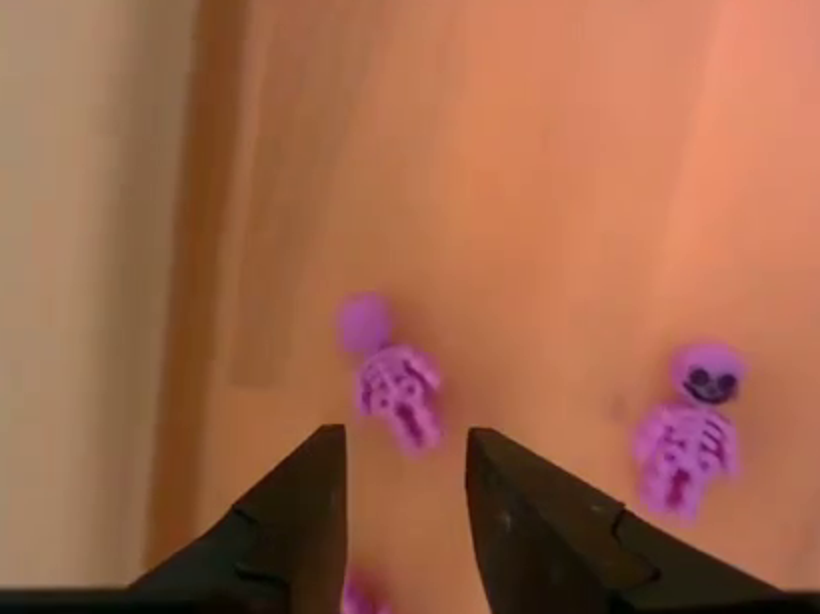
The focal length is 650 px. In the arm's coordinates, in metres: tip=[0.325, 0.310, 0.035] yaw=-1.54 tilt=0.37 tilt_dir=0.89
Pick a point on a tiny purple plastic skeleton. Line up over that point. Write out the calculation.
Tiny purple plastic skeleton: pixel (685, 449)
Where the gripper would land: (434, 421)
Offset right in the image ≈ 0.048 m
Offset up in the image ≈ -0.002 m
Image right, in the arm's axes = (cos(yaw), sin(yaw)) = (cos(-1.54), sin(-1.54)) = (0.031, -1.000)
Image up, in the arm's axes = (-sin(yaw), cos(yaw)) = (1.000, 0.031)
Move = offset right × image right + offset up × image up = 0.048 × (0.031, -1.000) + (-0.002) × (1.000, 0.031) = (-0.001, -0.048) m
Target = tip + move = (0.325, 0.310) + (-0.001, -0.048) = (0.324, 0.262) m
Distance to move = √((-0.001)² + (-0.048)²) = 0.048 m
Lined up to begin with (within 0.02 m)? 0.048 ≥ 0.02, so no
